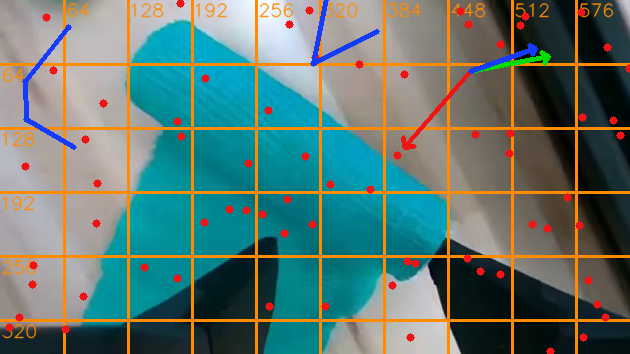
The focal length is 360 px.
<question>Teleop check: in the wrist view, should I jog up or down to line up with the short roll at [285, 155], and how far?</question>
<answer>Target offset 0.031 m up.</answer>
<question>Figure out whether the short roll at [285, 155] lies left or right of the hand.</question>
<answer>I'm going with left.</answer>
